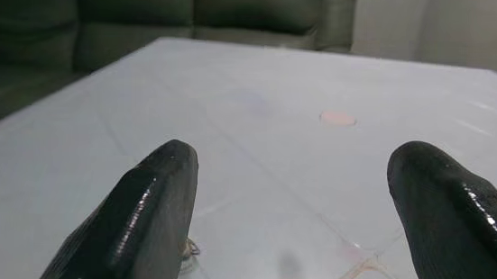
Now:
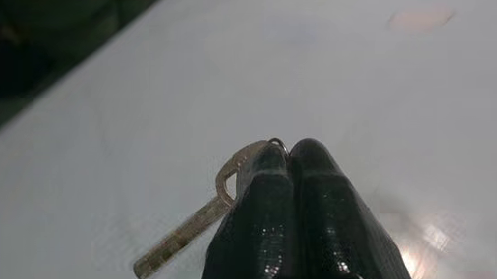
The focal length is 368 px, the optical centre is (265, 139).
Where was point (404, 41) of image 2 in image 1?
[324, 127]
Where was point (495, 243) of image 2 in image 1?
[351, 233]
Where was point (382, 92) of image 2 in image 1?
[307, 154]
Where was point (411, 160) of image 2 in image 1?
[318, 192]
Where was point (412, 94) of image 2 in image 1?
[324, 159]
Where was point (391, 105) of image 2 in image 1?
[311, 162]
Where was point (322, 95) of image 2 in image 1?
[270, 148]
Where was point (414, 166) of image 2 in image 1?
[319, 195]
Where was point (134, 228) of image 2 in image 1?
hidden
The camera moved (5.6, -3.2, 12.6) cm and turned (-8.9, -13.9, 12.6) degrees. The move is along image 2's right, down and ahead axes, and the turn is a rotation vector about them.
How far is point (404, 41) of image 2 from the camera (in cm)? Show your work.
Match in image 1: (324, 127)
Lens distortion: small
Corrected for the turn = (324, 127) rotated by (8.9, 13.9, -12.6) degrees = (412, 42)
Disparity in x = 412 - 404 = 8 px, too small to triangulate
Depth by eye: about 29.3 cm
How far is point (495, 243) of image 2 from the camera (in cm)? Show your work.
Match in image 1: (351, 233)
Lens distortion: small
Corrected for the turn = (351, 233) rotated by (8.9, 13.9, -12.6) degrees = (463, 148)
Disparity in y = 148 - 243 = -95 px
Pixels from centre = 148 - 139 = 9 px
Depth = (focal length * move down - pixels from centre * move ahead) / disparity = (368 * (-3.2) - 9 * 12.6) / (-95) = (-1177.6 - 113.4) / (-95) = -1291 / (-95) = 13.6 cm
